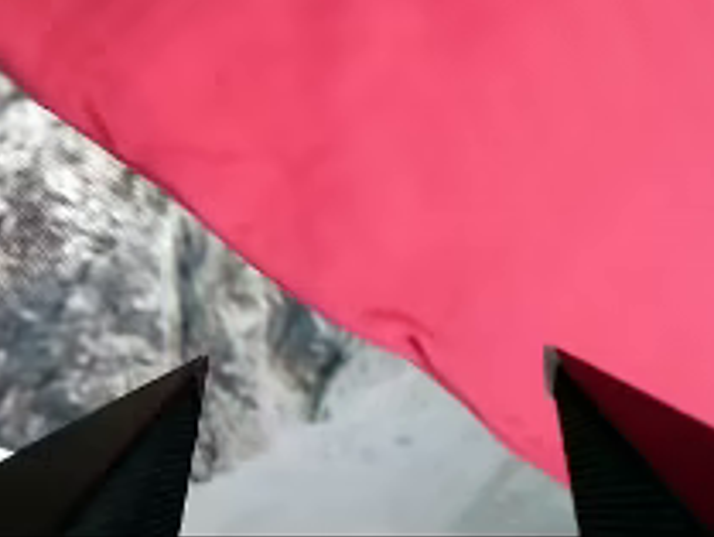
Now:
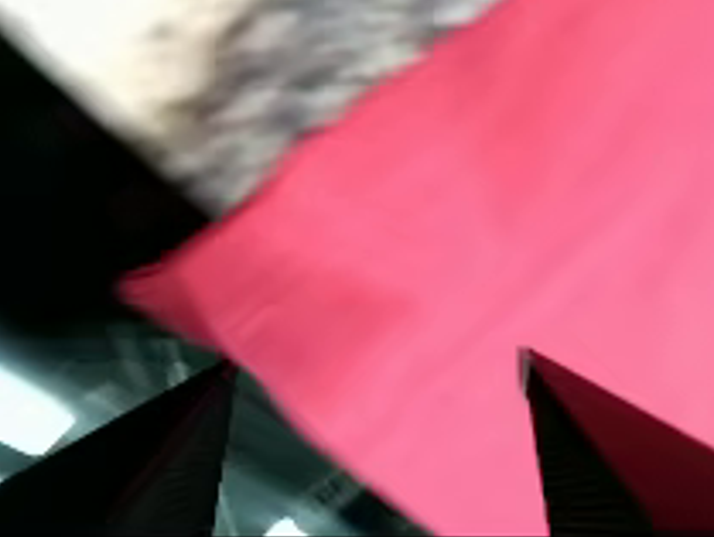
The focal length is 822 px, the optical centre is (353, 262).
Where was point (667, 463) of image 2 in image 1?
on the gripper
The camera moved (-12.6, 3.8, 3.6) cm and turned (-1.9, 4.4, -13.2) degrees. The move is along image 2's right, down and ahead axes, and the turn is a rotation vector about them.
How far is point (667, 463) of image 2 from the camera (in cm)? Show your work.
In image 1: it moves with the camera, so can't triangulate
Estimated depth ≈ 8.0 cm
